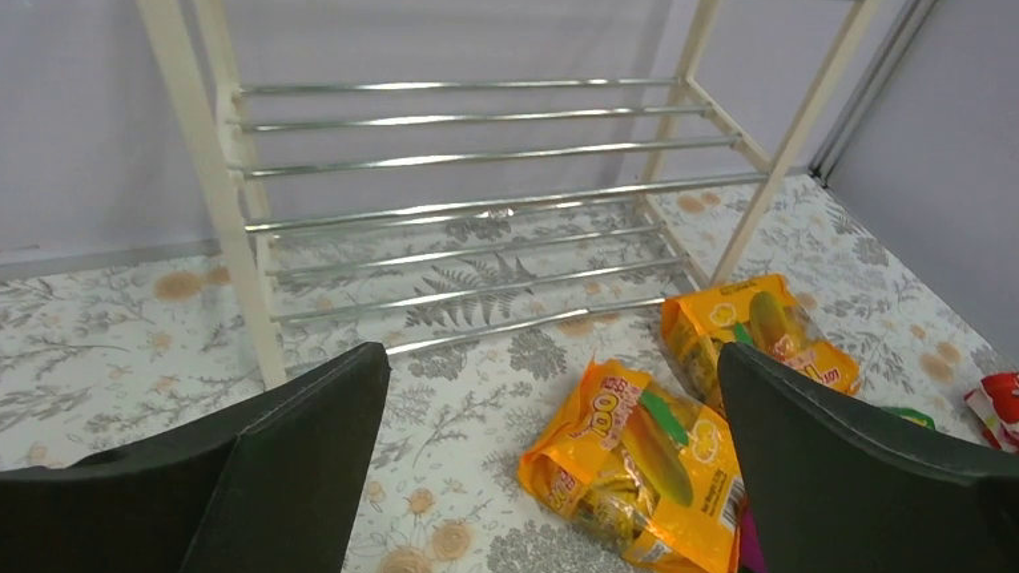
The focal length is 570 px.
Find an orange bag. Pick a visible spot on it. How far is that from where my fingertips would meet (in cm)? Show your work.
Where the fingertips would meet: pixel (555, 348), depth ≈ 14.9 cm
Orange bag: pixel (629, 463), depth ≈ 42.3 cm
Forward = object depth − fingertip depth = 42.3 − 14.9 = 27.4 cm
Right of the fingertips ≈ 5.1 cm
Down from the fingertips ≈ 12.0 cm
Total distance = √(forward² + right² + down²) = √(27.4² + 5.1² + 12.0²) = 30.3 cm
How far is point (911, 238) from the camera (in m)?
0.846
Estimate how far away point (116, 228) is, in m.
0.549
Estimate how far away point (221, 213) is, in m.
0.340
